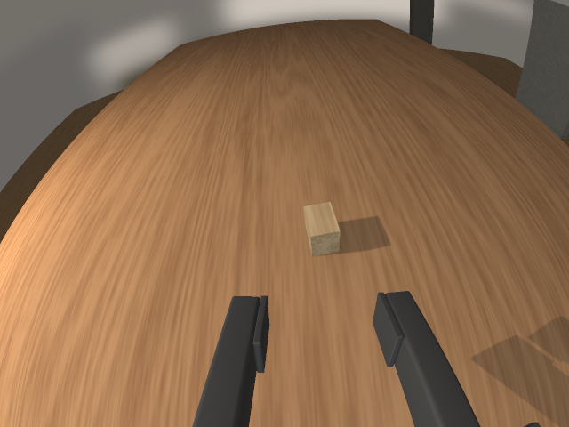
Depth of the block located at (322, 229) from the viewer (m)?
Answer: I'd estimate 0.190m.
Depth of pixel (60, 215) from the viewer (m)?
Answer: I'd estimate 0.292m.
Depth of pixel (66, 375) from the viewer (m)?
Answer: I'd estimate 0.146m.
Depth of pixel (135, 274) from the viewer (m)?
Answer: I'd estimate 0.213m.
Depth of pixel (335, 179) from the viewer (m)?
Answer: I'd estimate 0.261m.
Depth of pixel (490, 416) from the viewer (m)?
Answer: I'd estimate 0.100m.
